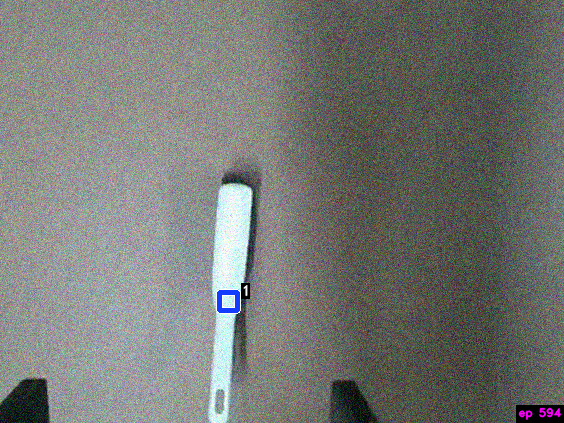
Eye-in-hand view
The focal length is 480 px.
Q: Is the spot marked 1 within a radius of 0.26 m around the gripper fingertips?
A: No
